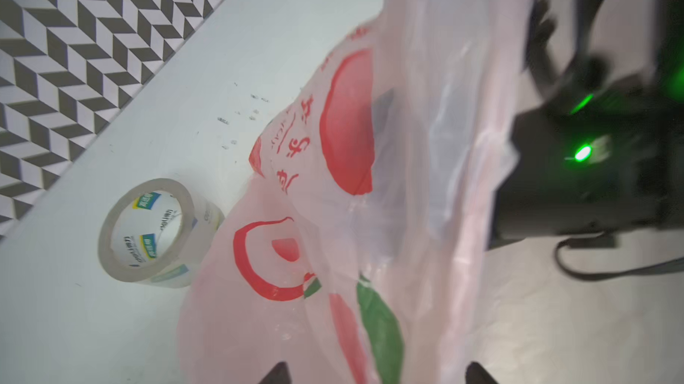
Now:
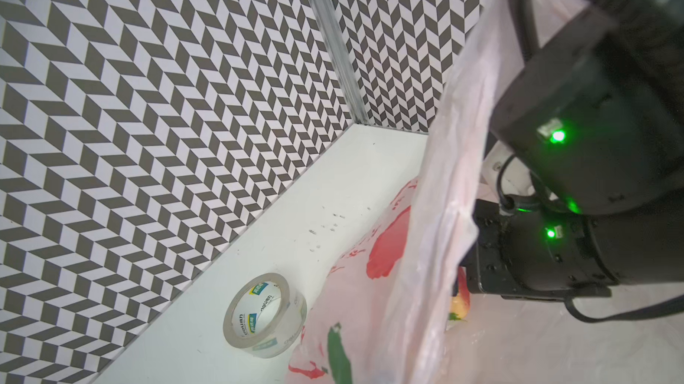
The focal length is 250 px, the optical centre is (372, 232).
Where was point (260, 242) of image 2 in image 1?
[143, 134]
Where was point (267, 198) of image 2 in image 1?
[145, 65]
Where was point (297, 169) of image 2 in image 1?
[188, 20]
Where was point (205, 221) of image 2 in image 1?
[26, 94]
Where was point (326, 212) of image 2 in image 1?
[242, 93]
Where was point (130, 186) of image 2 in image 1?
out of view
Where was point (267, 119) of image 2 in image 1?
out of view
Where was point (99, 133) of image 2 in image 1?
out of view
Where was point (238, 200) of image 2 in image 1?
[86, 62]
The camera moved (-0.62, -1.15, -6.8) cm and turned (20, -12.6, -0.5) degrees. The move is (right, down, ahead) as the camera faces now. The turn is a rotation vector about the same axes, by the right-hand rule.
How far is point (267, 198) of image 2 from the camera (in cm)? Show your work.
In image 1: (145, 65)
Lens distortion: small, but non-square pixels can throw off triangulation
Depth by eye ≈ 58.7 cm
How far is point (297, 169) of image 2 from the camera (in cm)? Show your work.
In image 1: (188, 20)
Lens distortion: small, but non-square pixels can throw off triangulation
Depth by eye ≈ 62.4 cm
